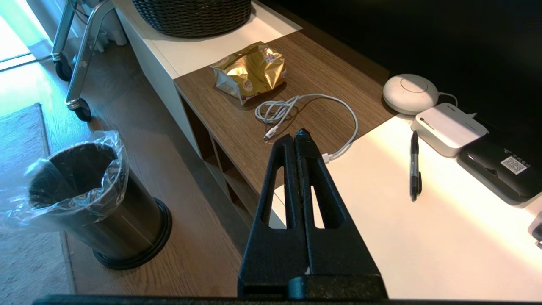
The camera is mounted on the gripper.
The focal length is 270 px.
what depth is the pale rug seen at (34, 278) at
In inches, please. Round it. Somewhere near 29 inches.
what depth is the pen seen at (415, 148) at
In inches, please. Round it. Somewhere near 18 inches.
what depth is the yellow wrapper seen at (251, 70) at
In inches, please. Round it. Somewhere near 21 inches.
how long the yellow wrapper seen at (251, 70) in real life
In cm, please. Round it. I'd put the yellow wrapper seen at (251, 70) at 15 centimeters.
